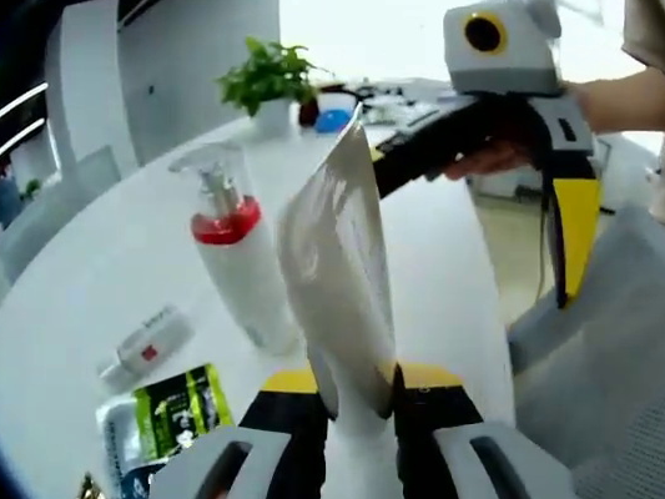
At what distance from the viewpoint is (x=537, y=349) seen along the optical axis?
6.55 inches

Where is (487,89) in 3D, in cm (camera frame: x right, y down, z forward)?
(9.7, -10.4, 12.5)

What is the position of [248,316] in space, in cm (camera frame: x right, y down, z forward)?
(-5.8, 4.5, 17.1)

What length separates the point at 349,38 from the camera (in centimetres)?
162.4

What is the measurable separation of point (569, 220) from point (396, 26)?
7.477 feet

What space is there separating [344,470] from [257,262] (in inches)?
5.87

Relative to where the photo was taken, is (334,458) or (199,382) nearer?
(334,458)

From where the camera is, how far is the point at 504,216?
5.360ft

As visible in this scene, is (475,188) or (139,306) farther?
(475,188)

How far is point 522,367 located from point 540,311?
5.3 cm

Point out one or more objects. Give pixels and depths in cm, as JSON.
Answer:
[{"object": "small white tube", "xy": [149, 347], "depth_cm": 19.2}, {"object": "green-black sachet", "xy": [176, 413], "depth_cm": 15.9}]

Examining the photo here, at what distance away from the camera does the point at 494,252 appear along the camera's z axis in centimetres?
135.6

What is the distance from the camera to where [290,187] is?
0.469 m

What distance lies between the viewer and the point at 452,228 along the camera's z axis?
32.9 centimetres

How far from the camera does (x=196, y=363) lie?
0.203m

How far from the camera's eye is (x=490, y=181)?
172.2 cm

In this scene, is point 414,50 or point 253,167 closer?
point 253,167

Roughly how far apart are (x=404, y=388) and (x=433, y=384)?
0.011 metres
